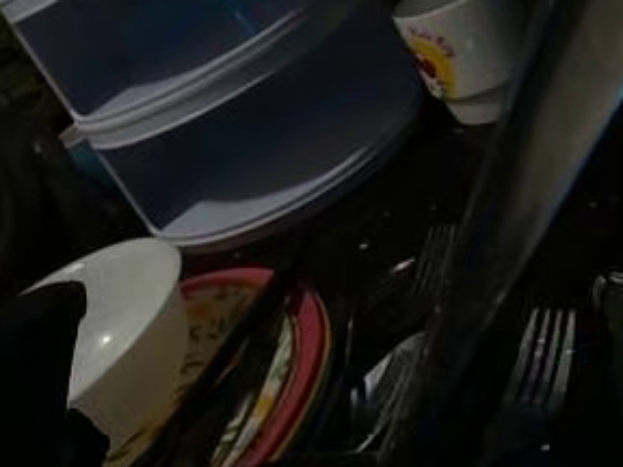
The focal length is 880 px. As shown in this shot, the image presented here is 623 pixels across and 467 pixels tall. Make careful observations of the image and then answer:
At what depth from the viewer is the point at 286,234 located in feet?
1.744

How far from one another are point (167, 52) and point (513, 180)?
17.79 inches

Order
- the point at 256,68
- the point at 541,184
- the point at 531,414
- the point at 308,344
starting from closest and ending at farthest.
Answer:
the point at 541,184, the point at 531,414, the point at 308,344, the point at 256,68

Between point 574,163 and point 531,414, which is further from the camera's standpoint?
point 531,414

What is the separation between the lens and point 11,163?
1.864 feet

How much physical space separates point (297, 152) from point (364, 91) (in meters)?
0.059

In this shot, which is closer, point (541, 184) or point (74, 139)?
point (541, 184)

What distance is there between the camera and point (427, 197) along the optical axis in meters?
0.500

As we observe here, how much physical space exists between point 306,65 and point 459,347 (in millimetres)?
434

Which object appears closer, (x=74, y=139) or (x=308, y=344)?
(x=308, y=344)

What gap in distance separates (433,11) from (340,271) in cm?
16.2

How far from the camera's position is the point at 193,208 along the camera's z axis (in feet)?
1.855

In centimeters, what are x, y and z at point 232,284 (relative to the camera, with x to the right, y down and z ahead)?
(-4.2, 2.6, 45.8)

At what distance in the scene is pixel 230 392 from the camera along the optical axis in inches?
15.02

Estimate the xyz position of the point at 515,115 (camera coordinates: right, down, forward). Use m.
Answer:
(0.021, -0.012, 0.088)

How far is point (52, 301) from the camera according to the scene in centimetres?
9.6

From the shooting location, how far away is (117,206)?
2.063 ft

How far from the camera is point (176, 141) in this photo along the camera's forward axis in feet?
1.754

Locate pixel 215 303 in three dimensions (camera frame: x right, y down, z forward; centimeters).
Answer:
(-5.0, 3.5, 44.4)

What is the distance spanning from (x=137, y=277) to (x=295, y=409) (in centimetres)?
13.3

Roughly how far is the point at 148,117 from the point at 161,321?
0.575ft

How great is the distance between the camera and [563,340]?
346 millimetres

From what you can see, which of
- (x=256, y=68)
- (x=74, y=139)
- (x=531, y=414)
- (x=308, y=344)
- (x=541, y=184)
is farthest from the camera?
(x=74, y=139)
